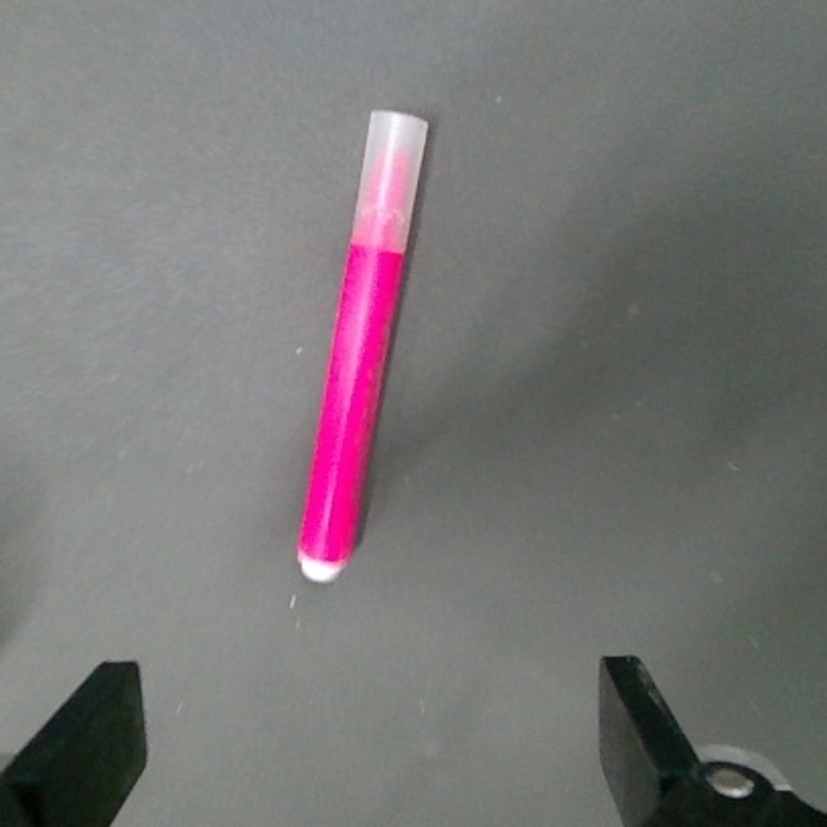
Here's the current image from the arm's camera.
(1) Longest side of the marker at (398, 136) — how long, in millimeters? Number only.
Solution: 138
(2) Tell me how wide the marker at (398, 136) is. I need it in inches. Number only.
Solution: 0.6
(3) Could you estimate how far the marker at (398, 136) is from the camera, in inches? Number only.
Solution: 8.5
